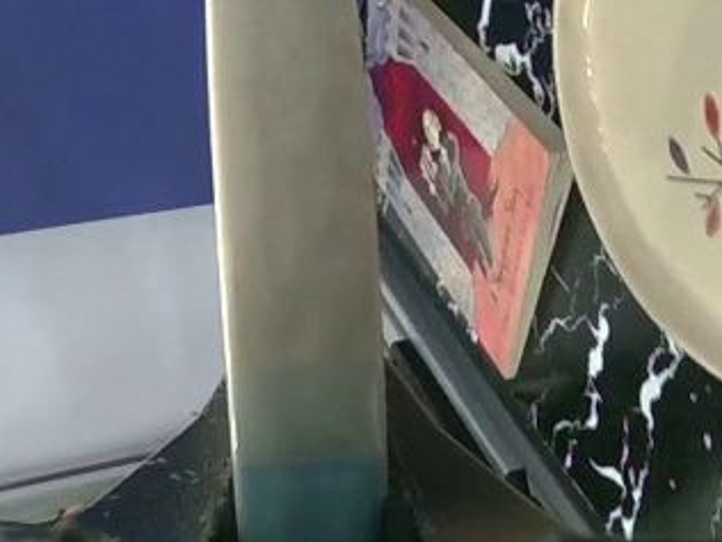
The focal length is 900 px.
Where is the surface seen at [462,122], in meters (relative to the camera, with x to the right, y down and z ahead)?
(0.047, -0.069, 0.417)

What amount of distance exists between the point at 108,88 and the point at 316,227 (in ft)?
1.56

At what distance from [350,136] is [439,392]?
442 mm

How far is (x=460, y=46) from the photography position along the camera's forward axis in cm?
41.4

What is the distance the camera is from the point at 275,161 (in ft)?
0.26

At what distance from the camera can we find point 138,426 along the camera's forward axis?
2.664 ft

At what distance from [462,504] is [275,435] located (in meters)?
0.02

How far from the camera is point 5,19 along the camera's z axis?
45.6 centimetres

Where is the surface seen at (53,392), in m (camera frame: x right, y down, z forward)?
(-0.262, 0.103, 0.755)

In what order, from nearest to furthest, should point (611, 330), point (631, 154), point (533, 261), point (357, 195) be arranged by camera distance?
point (357, 195) → point (631, 154) → point (611, 330) → point (533, 261)

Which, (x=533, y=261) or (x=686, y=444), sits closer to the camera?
(x=686, y=444)

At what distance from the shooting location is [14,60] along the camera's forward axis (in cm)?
48.0

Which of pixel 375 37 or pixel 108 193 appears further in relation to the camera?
pixel 108 193

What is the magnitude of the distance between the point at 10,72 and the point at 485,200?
273 mm

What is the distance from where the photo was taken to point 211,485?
8.7cm

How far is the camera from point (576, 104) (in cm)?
32.2

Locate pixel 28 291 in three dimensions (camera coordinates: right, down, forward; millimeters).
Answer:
(-259, 16, 688)

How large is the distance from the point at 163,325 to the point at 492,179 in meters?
0.43

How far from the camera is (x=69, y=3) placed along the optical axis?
0.46 meters

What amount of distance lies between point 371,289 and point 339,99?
1.8 centimetres

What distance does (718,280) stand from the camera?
279mm

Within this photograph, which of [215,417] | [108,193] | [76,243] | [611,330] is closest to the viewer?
[215,417]

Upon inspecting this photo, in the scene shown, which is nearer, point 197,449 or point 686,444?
point 197,449
